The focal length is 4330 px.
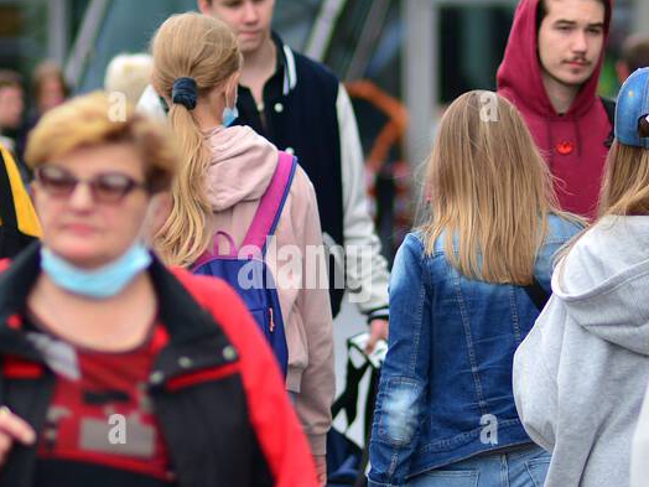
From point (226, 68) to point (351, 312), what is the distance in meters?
23.8

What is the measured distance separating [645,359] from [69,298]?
7.89 ft

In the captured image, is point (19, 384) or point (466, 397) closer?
point (19, 384)

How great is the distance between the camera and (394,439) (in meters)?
9.77

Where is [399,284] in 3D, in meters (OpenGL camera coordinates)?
(0.17, -0.09, -9.84)

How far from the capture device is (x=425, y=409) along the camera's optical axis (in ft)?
32.3

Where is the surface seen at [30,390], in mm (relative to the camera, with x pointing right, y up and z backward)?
(-444, -222, -6526)

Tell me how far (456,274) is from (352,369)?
93.4 inches

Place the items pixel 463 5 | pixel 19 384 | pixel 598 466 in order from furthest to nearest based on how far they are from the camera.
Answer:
pixel 463 5
pixel 598 466
pixel 19 384

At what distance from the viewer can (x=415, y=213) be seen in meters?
10.9

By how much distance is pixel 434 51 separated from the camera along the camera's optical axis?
44145mm

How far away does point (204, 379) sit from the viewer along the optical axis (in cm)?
666

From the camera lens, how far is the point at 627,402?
8.87 m

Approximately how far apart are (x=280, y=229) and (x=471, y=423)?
1171 mm

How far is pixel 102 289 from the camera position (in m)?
6.58

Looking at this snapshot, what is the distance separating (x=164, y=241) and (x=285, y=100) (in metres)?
1.92

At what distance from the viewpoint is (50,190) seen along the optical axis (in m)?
6.61

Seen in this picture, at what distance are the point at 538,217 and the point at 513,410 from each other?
17.5 inches

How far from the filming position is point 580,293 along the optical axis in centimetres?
875

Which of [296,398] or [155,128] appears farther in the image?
[296,398]

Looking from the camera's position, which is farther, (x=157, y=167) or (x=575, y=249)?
(x=575, y=249)

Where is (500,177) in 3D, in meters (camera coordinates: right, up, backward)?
(0.40, 0.15, -9.76)

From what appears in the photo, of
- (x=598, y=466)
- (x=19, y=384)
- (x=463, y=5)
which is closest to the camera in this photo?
(x=19, y=384)
